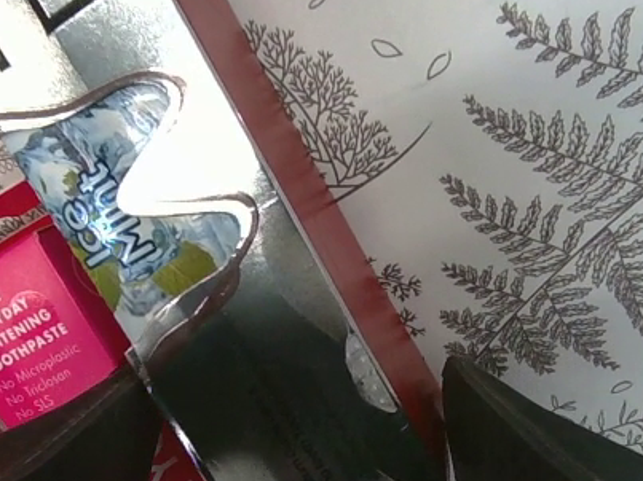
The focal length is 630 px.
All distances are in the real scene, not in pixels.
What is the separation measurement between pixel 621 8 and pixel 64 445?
135 millimetres

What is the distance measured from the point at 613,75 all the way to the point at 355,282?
2.78 inches

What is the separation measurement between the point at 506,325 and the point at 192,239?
0.080 metres

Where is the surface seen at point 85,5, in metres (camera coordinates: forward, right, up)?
(0.113, -0.042, 0.041)

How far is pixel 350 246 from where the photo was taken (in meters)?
0.145

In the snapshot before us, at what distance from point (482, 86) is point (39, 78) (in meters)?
0.091

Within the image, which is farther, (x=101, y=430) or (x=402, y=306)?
(x=402, y=306)

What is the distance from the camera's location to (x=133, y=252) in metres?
0.121

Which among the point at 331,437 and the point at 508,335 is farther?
the point at 508,335

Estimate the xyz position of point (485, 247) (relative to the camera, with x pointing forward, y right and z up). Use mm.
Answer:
(149, 39, -2)

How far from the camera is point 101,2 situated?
0.368 ft

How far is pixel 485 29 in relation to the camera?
0.458ft

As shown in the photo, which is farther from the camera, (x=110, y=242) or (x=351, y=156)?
(x=351, y=156)

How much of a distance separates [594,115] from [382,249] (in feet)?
0.181

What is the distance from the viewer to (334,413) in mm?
124

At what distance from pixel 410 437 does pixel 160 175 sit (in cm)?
7.1

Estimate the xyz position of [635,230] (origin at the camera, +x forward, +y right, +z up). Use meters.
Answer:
(0.143, 0.071, 0.002)

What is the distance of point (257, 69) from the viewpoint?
0.144m

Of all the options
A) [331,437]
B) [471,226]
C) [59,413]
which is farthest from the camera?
[471,226]

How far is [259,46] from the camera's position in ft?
0.484

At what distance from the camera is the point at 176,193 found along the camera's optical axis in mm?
118

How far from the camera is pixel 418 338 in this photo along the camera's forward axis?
0.156m

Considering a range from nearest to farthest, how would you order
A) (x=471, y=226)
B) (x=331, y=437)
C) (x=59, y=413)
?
(x=59, y=413), (x=331, y=437), (x=471, y=226)
